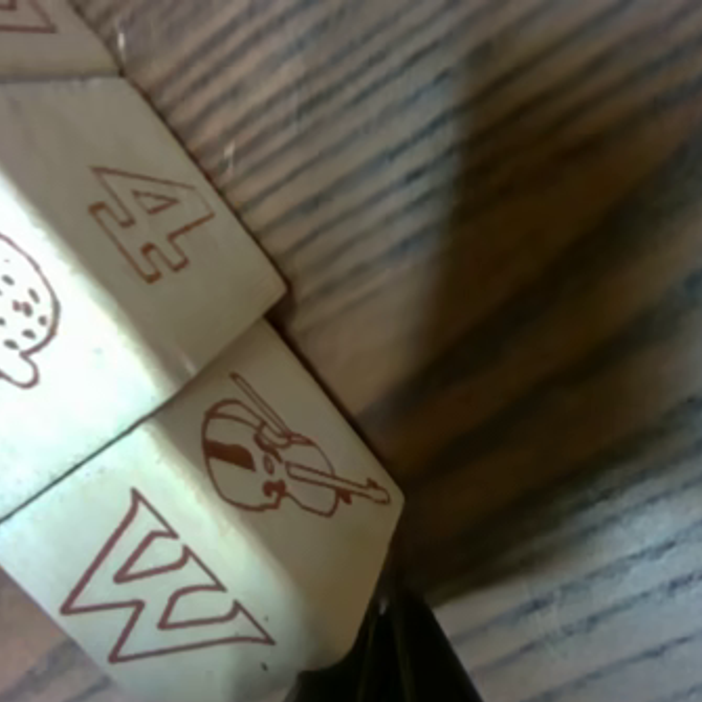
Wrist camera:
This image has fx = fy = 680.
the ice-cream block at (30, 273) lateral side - Left
